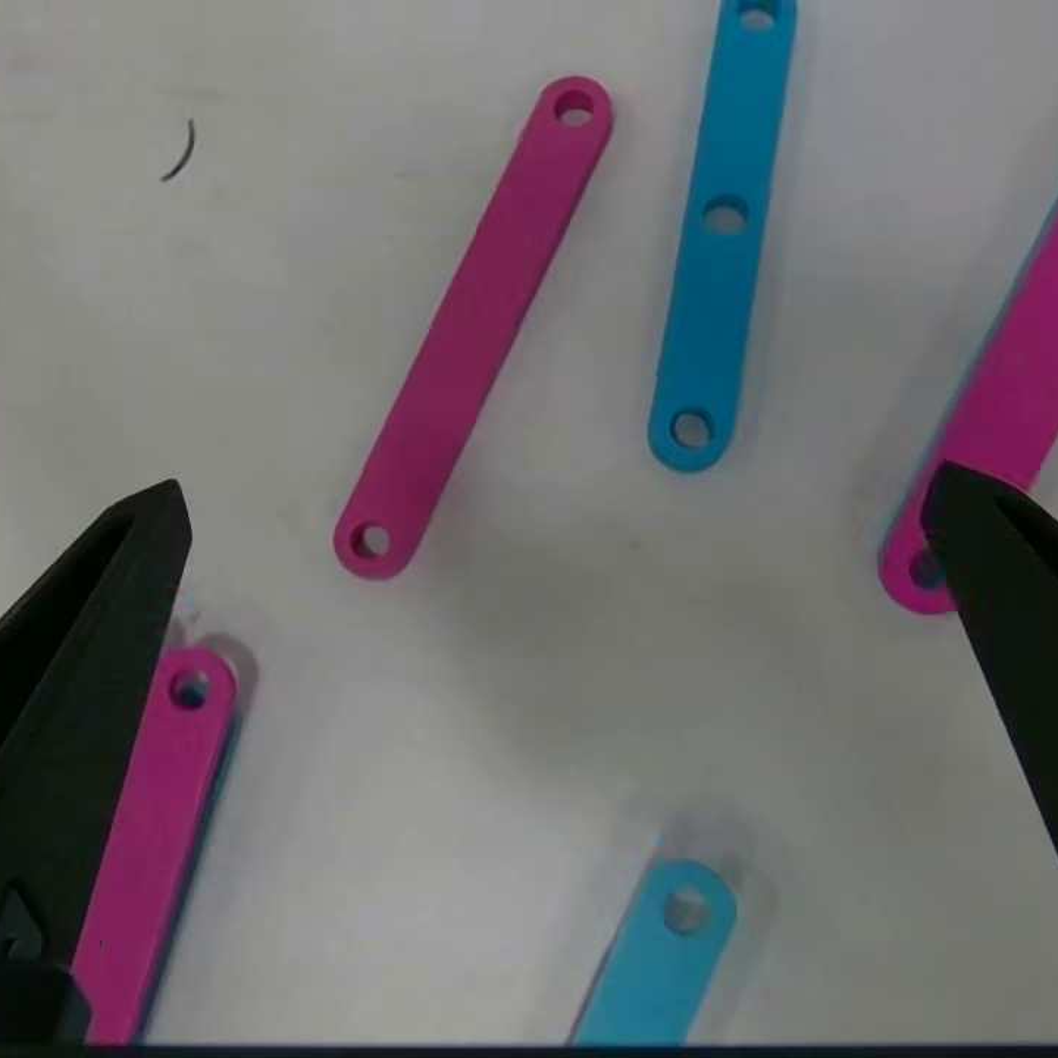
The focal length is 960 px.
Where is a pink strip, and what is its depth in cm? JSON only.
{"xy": [478, 324], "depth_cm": 22.0}
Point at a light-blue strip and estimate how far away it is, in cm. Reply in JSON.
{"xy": [723, 237], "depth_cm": 21.5}
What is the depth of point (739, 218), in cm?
22.1
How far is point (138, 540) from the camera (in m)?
0.11
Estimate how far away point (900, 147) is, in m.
0.22
